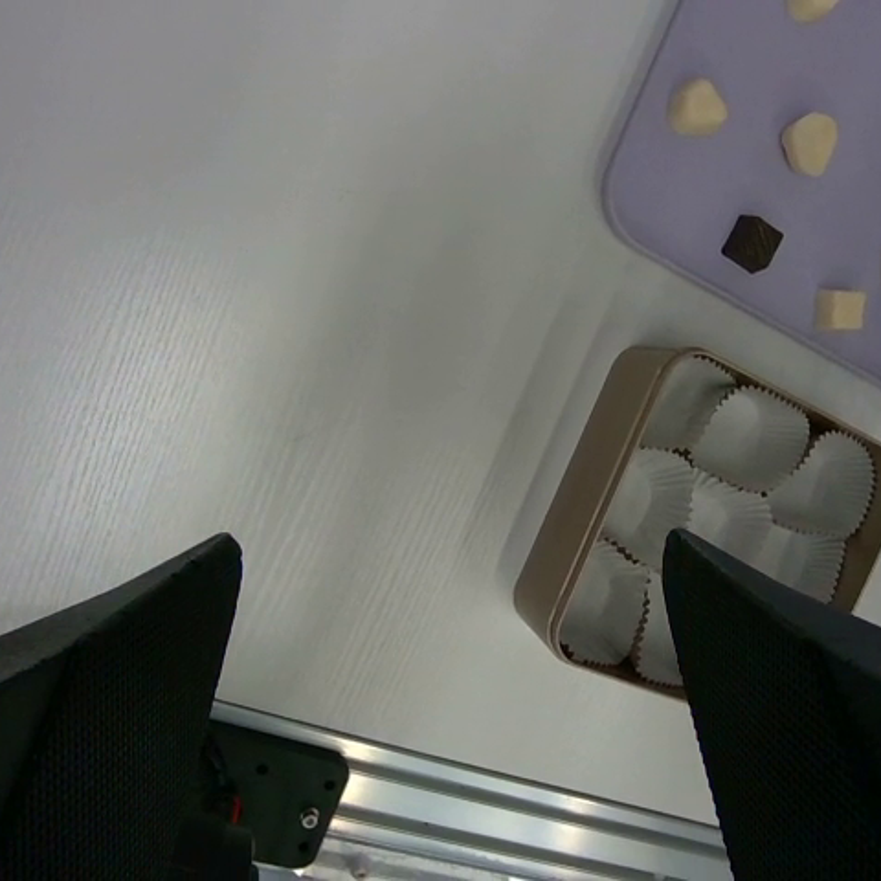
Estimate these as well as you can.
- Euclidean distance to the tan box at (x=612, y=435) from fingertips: 0.264 meters
